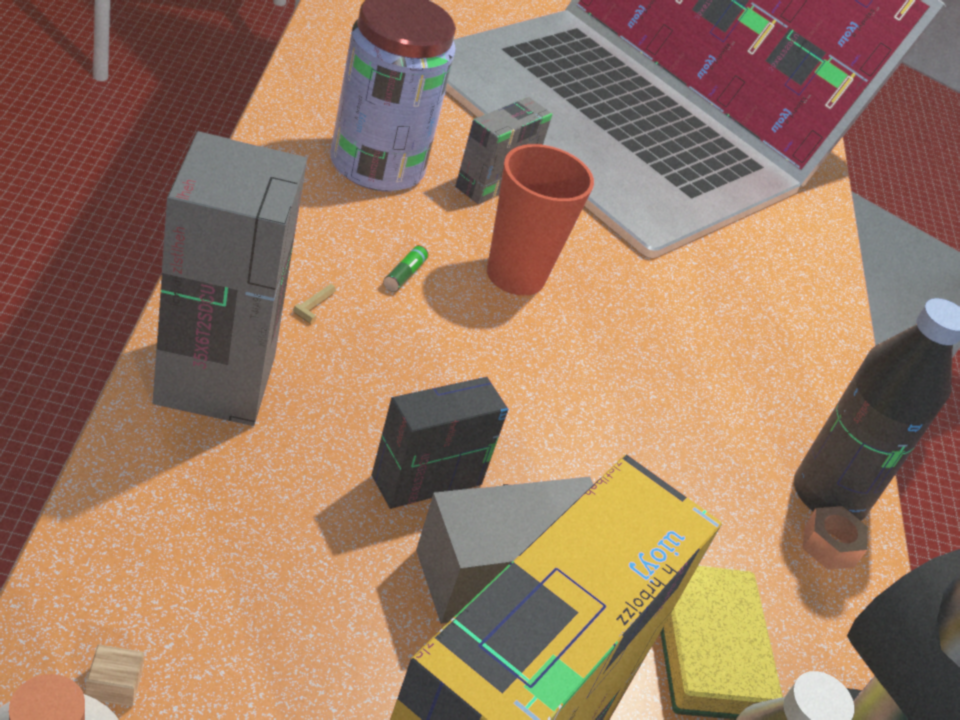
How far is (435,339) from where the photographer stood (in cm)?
95.8

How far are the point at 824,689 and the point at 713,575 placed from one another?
217mm

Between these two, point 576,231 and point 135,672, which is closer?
point 135,672

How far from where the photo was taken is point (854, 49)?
119.8cm

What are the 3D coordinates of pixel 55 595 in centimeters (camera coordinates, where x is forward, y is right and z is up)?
(73.0, -24.5, -13.6)

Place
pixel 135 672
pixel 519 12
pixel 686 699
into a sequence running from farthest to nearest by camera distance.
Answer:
pixel 519 12 → pixel 686 699 → pixel 135 672

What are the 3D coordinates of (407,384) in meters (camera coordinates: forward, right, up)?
(0.917, -0.053, -0.018)

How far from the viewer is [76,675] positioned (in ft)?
2.290

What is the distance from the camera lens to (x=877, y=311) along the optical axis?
1.790 meters

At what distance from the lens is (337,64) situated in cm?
119.9

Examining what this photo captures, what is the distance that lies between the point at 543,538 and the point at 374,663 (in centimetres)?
20.9

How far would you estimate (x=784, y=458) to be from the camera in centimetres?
95.2

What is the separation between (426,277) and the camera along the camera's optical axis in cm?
100.7

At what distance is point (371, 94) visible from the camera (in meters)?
1.006

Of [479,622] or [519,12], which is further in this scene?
[519,12]

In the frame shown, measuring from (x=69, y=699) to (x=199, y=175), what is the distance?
33.5 centimetres

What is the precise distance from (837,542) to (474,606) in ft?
1.343

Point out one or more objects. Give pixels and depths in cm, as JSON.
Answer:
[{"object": "bottle", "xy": [882, 414], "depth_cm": 84.4}, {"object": "box", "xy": [496, 144], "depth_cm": 104.8}]
